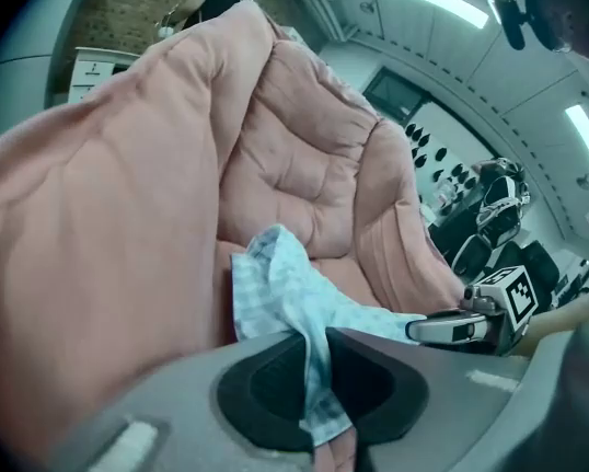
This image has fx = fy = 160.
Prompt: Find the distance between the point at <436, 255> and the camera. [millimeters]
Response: 316 millimetres

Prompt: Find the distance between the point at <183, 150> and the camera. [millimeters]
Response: 116 millimetres

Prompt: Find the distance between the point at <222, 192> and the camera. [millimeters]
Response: 271 millimetres

